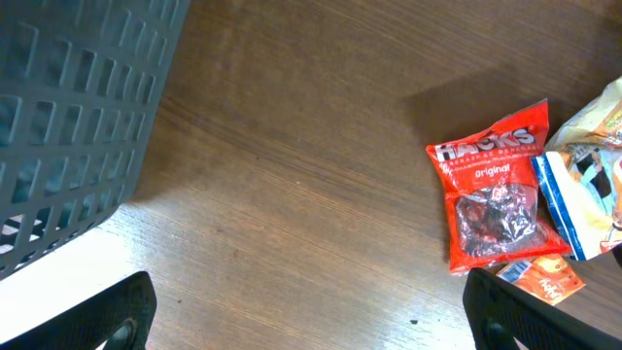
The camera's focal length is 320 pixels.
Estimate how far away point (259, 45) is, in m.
0.34
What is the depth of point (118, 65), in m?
0.23
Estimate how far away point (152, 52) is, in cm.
28.4
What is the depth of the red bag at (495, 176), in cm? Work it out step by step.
Actual size ≈ 13.0 cm
Opposite edges: (487, 129), (511, 258)
Size in pixels = √((511 - 487)² + (258 - 129)²) = 131 px
Depth = focal length · actual size / size in pixels = 320 · 13.0 / 131 = 31.8 cm
